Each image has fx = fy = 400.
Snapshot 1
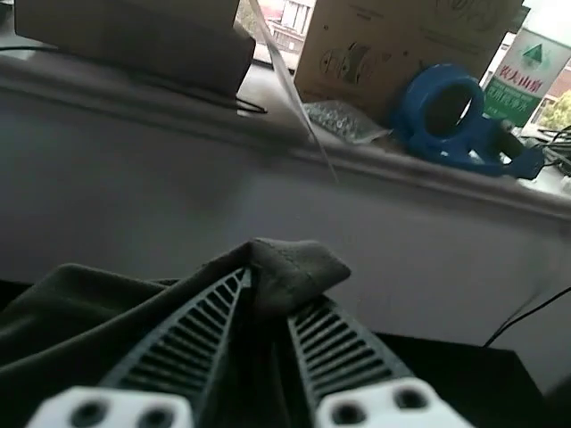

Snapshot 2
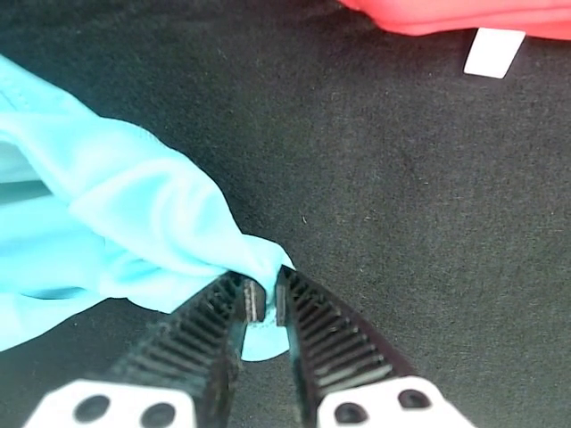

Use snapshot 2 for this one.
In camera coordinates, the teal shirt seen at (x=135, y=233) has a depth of 0.130 m.
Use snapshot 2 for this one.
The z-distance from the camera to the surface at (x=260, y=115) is 0.160 m.
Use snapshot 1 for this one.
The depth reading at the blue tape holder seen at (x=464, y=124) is 0.446 m.
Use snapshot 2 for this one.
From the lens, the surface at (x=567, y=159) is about 0.161 m away.
